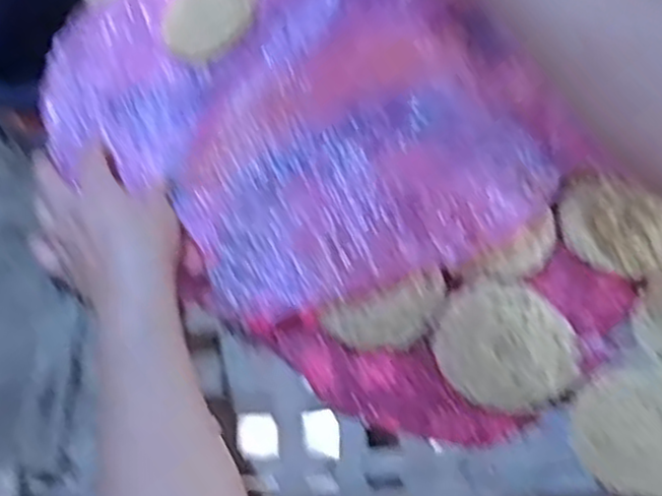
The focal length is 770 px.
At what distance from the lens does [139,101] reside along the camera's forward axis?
1.813ft

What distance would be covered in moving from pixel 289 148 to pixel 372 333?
13.7cm

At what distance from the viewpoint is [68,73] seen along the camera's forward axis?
55.6cm

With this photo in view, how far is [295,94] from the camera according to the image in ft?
1.682

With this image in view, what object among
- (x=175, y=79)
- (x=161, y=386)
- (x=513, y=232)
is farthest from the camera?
(x=175, y=79)

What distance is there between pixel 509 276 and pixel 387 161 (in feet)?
0.352

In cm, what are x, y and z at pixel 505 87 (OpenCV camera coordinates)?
(11.3, -10.4, 52.0)

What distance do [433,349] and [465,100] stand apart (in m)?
0.171

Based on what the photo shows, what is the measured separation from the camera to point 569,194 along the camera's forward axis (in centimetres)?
50.6

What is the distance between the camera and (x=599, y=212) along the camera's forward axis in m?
0.497

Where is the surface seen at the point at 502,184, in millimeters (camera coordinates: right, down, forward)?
(108, -40, 499)

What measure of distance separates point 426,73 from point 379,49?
36mm

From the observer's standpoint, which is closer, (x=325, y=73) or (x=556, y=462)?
(x=556, y=462)

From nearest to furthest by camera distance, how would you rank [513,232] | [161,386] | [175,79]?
[161,386]
[513,232]
[175,79]

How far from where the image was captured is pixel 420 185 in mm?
500

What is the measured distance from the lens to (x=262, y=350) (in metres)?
0.464

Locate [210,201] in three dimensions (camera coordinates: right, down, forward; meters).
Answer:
(-0.080, -0.030, 0.504)

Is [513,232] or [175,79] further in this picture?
[175,79]

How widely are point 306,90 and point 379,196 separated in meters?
0.086

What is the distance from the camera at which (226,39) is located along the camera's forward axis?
55.8 cm

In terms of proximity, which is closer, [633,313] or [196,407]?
[196,407]

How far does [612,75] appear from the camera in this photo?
363 mm

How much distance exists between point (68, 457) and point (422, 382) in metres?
0.215
